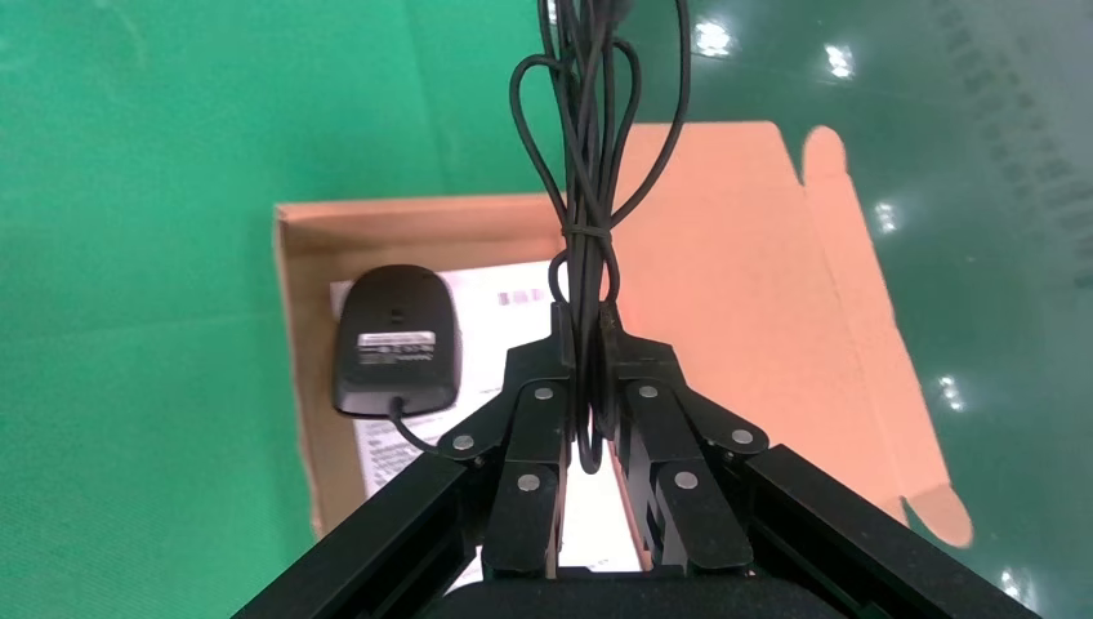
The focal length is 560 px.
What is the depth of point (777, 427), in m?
0.345
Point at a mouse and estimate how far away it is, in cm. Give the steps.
Pixel: (396, 341)
Endpoints: (396, 265), (396, 405)
Size in pixels = 405 - 265 = 140 px
Physical size ≈ 7.3 cm
Depth = focal length * physical size / size in pixels = 560 * 7.3 / 140 = 29.2 cm
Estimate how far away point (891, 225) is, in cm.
47.7
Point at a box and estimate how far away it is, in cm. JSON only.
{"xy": [753, 283], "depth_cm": 36.6}
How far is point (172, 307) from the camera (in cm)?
26.5
